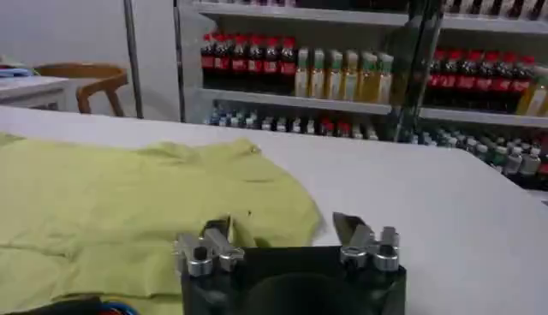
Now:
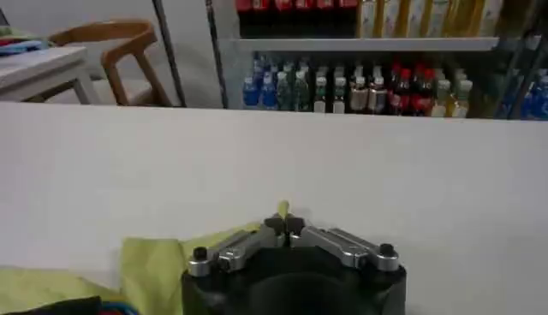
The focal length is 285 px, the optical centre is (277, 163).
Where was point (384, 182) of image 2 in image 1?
[270, 158]
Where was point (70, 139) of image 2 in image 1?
[72, 130]
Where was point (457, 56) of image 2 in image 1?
[370, 118]
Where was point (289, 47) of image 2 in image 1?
[241, 98]
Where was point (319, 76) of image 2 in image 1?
[265, 124]
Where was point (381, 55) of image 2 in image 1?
[312, 112]
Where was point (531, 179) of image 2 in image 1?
[346, 160]
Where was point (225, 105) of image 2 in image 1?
hidden
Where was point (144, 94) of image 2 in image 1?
hidden
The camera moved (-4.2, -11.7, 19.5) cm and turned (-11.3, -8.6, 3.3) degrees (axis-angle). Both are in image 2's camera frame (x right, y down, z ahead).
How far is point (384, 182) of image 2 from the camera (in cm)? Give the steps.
Same point in image 1: (270, 158)
Lens distortion: small
With the camera's turn undone = (270, 158) rotated by (11.3, 8.6, -3.3) degrees = (311, 100)
Parallax in y = 100 - 182 = -82 px
Pixels from centre = 100 - 163 = -63 px
Depth = (focal length * move down - pixels from centre * move ahead) / parallax = (285 * (-11.7) - (-63) * 19.5) / (-82) = (-3334.5 - (-1228.5)) / (-82) = -2106 / (-82) = 25.7 cm
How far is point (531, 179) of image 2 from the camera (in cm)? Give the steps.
Same point in image 1: (346, 160)
Lens distortion: small
With the camera's turn undone = (346, 160) rotated by (11.3, 8.6, -3.3) degrees = (394, 96)
Parallax in x = 394 - 531 = -137 px
Pixels from centre = 394 - 277 = 117 px
Depth = (focal length * move right - pixels from centre * move ahead) / parallax = (285 * (-4.2) - 117 * 19.5) / (-137) = (-1197 - 2281.5) / (-137) = -3478.5 / (-137) = 25.4 cm
